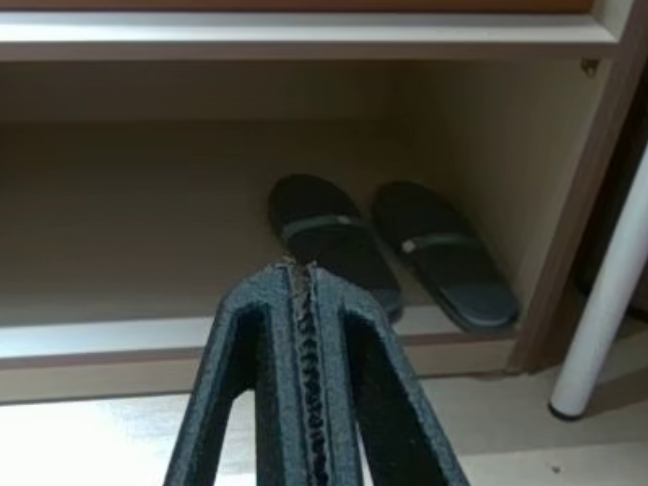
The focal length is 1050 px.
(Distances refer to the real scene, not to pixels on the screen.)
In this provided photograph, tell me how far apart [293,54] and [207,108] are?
561 millimetres

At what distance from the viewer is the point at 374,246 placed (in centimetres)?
129.7

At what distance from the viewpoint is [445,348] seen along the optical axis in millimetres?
1239

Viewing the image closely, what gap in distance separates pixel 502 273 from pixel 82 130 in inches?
23.39

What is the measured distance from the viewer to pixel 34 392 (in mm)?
1107

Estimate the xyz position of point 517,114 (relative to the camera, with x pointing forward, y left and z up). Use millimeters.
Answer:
(1247, -212, 141)

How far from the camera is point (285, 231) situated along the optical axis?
1.296 m

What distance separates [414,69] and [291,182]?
258mm

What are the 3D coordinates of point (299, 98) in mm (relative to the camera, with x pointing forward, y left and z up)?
(1542, 41, 204)

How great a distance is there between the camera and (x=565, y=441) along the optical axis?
116.8cm

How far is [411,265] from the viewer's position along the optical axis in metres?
1.296

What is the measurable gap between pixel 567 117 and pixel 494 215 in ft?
0.639

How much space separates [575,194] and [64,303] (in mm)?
569

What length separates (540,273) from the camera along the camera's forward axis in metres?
1.225

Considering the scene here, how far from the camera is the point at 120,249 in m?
1.254

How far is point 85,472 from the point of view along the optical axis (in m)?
1.026

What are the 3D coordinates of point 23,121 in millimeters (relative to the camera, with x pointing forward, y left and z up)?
(1434, 417, 168)

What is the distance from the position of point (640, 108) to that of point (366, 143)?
0.386m
